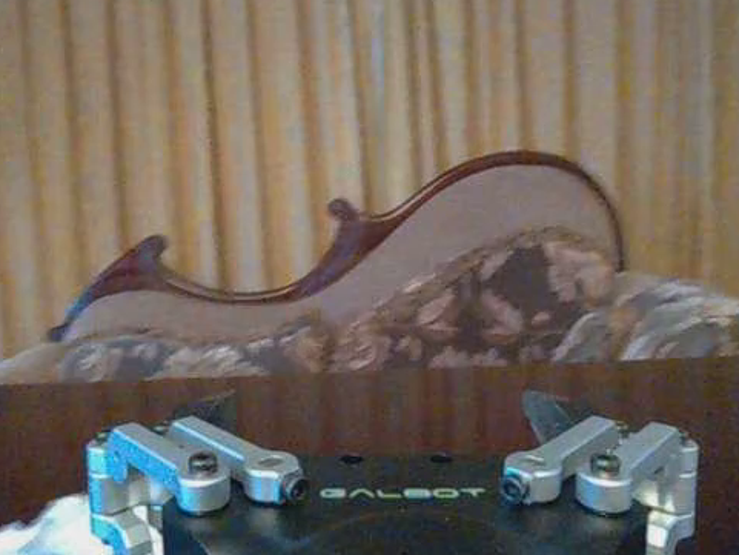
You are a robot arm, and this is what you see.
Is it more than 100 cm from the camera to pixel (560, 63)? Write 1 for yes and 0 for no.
1

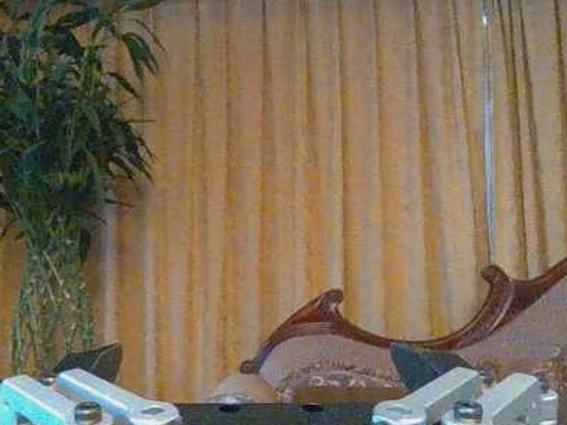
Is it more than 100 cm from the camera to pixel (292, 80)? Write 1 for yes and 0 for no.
1

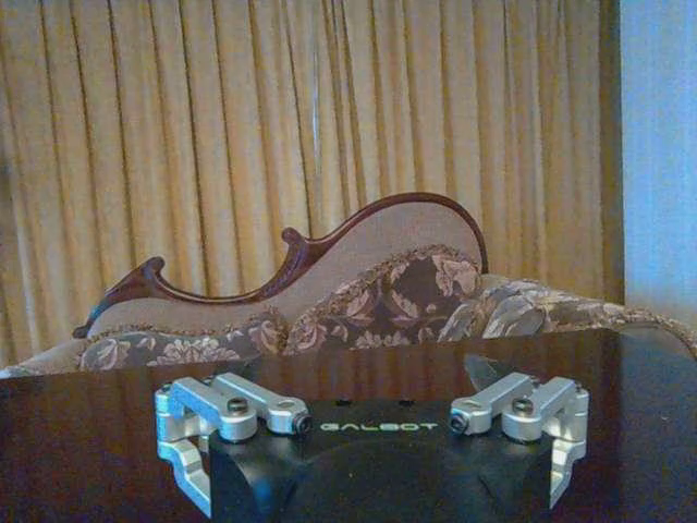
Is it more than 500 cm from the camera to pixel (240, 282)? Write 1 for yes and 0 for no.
0

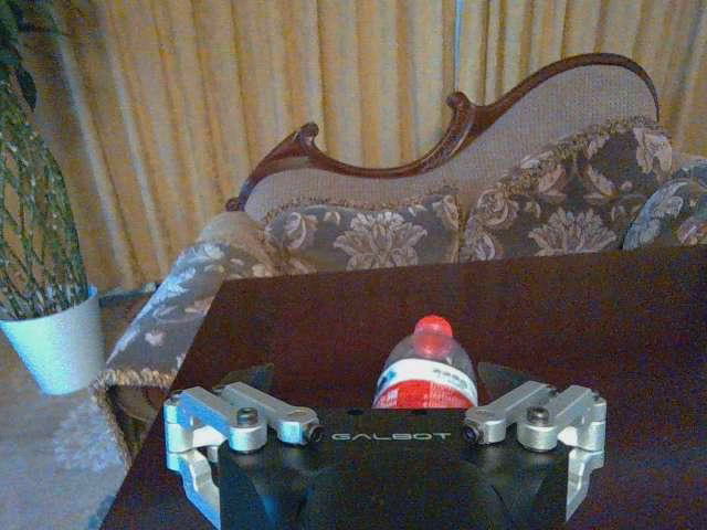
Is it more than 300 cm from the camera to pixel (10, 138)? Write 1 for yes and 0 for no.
0

